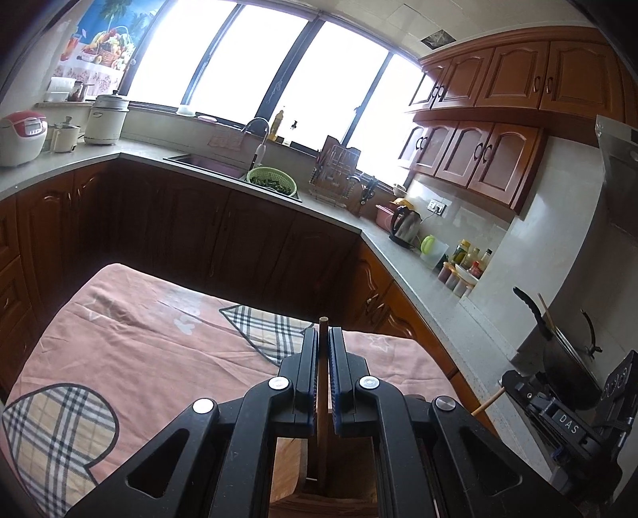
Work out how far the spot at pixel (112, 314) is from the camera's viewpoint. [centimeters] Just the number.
27.7
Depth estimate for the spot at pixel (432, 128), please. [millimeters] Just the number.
1395
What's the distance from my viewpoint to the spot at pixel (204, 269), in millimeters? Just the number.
1221
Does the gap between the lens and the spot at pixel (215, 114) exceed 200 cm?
no
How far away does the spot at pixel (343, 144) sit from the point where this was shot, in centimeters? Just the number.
170.8
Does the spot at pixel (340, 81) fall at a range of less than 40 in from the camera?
no
